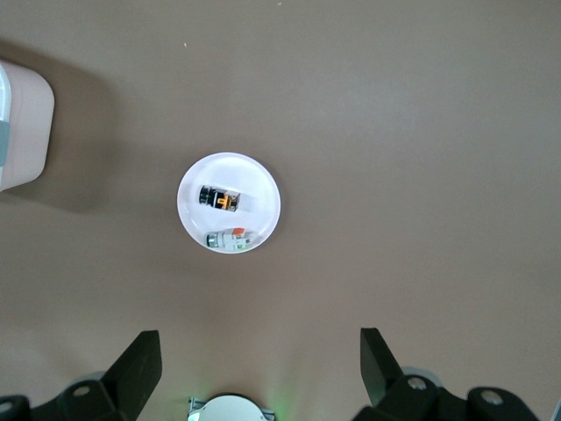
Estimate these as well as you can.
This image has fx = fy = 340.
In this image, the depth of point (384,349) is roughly 128 mm.
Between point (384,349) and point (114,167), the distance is 605 mm.
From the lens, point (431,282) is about 649 mm away.
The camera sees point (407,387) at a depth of 103 mm.
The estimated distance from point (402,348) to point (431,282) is 152 mm.
